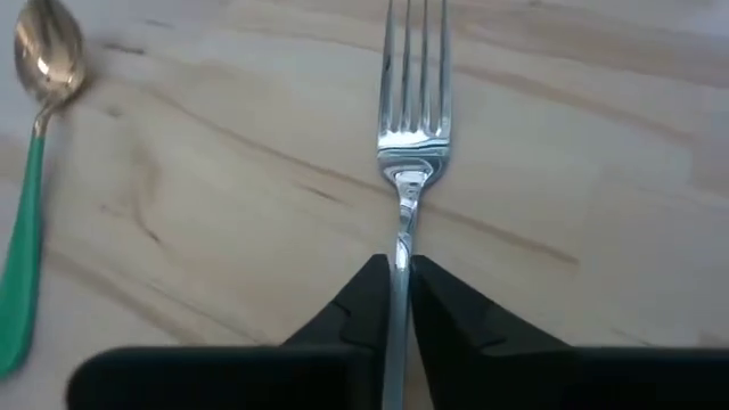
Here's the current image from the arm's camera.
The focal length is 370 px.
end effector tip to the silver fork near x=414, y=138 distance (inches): 1.9
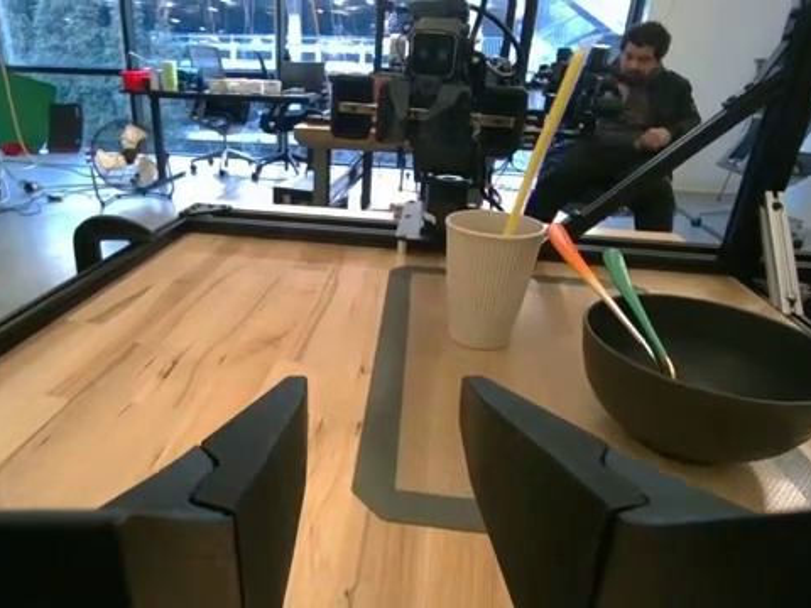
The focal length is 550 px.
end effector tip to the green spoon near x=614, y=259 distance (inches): 14.7
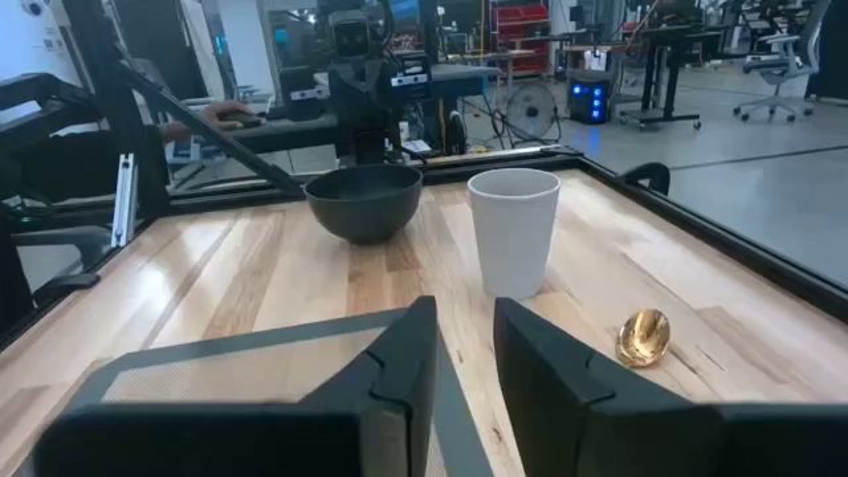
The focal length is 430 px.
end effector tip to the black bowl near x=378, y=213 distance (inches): 15.9
